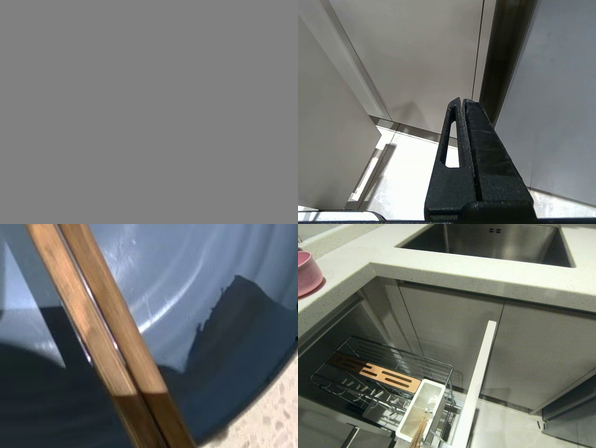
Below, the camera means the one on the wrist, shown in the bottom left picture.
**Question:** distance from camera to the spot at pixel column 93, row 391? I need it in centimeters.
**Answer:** 14 centimeters

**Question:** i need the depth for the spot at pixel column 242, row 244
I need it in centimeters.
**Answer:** 15 centimeters

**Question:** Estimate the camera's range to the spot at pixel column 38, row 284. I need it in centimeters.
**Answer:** 14 centimeters

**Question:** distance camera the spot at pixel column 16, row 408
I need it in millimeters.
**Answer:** 133 millimeters

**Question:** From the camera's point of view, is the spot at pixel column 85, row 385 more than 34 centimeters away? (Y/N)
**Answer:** N

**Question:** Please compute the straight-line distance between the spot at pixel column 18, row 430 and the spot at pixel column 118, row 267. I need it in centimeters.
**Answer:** 6 centimeters

